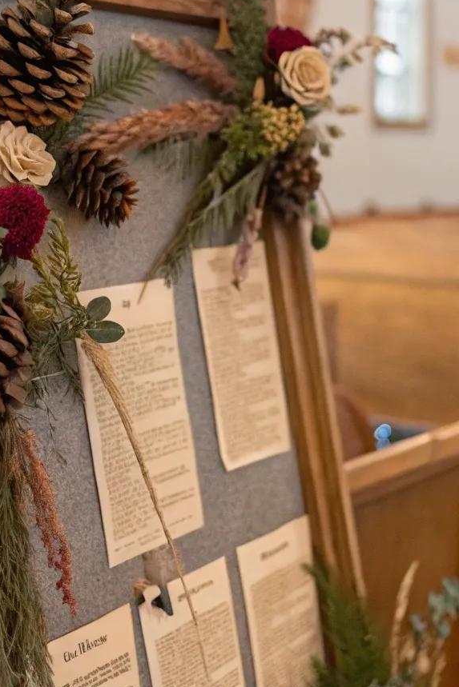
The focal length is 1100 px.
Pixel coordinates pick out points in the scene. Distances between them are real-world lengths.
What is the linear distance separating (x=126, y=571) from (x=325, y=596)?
364mm

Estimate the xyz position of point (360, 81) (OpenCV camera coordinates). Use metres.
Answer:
(0.93, -1.85, 7.71)

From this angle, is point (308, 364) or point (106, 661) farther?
point (308, 364)

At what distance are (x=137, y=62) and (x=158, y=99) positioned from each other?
0.06 m

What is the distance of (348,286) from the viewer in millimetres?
4458

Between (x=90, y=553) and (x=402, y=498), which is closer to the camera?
(x=90, y=553)

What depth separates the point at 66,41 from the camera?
974mm

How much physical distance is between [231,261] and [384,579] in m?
0.64

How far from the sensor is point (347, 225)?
20.1 ft

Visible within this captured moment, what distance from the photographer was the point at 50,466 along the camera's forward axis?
1046mm

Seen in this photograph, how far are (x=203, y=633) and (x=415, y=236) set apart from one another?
3.41 metres

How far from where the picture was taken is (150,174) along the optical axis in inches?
46.8

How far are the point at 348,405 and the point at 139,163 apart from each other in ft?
4.44

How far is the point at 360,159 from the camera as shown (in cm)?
785

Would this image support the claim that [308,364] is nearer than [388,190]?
Yes

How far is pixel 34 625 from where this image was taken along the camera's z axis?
37.5 inches

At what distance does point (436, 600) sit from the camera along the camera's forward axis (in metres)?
1.61

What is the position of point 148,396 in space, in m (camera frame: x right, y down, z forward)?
(-0.09, 0.06, 1.18)

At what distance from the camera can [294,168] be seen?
51.7 inches

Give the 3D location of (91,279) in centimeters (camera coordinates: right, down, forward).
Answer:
(-14, -6, 111)

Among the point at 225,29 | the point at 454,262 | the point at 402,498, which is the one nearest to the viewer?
the point at 225,29

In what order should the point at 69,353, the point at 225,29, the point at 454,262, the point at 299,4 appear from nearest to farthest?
1. the point at 69,353
2. the point at 225,29
3. the point at 454,262
4. the point at 299,4

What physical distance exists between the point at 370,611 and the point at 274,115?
692mm
